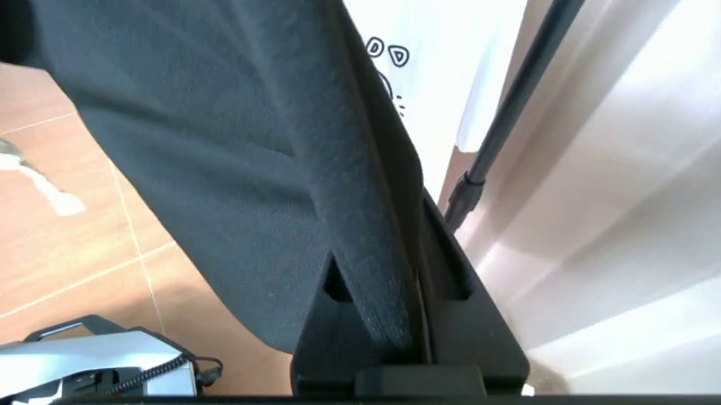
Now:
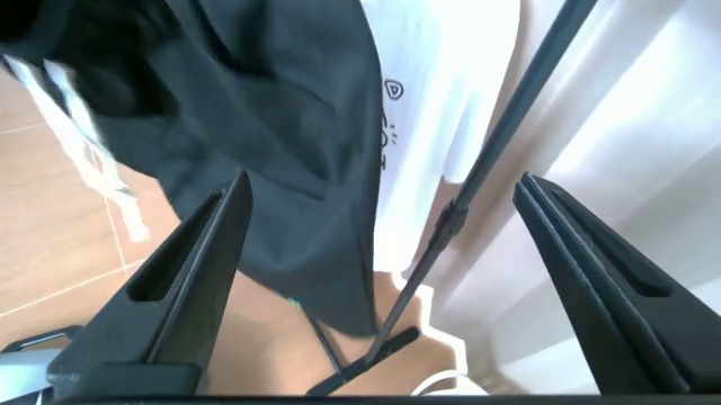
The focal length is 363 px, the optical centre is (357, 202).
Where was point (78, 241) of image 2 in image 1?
[95, 233]
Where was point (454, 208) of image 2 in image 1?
[469, 180]
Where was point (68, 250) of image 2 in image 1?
[86, 242]
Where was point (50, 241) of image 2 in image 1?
[69, 234]
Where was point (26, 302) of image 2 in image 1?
[49, 293]
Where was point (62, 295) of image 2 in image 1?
[83, 286]
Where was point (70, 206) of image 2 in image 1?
[87, 199]
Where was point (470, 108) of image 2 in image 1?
[485, 70]
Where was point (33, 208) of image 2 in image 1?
[51, 202]
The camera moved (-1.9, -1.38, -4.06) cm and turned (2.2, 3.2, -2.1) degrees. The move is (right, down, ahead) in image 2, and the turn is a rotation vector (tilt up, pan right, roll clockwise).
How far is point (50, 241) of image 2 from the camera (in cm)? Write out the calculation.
Match in image 1: (69, 234)
Lens distortion: small
With the camera's turn undone = (69, 234) rotated by (-2.2, -3.2, 2.1) degrees = (32, 238)
Parallax in x = 32 - 50 = -18 px
Pixels from centre = 32 - 357 = -325 px
Depth = (focal length × move right - pixels from centre × move ahead) / parallax = (363 × (-1.9) - (-325) × (-4.06)) / (-18) = (-689.7 - 1319.5) / (-18) = -2009.2 / (-18) = 111.6 cm
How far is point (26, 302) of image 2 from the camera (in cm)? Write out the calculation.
Match in image 1: (49, 293)
Lens distortion: small
With the camera's turn undone = (49, 293) rotated by (-2.2, -3.2, 2.1) degrees = (5, 301)
Parallax in x = 5 - 26 = -21 px
Pixels from centre = 5 - 357 = -352 px
Depth = (focal length × move right - pixels from centre × move ahead) / parallax = (363 × (-1.9) - (-352) × (-4.06)) / (-21) = (-689.7 - 1429.12) / (-21) = -2118.82 / (-21) = 100.9 cm
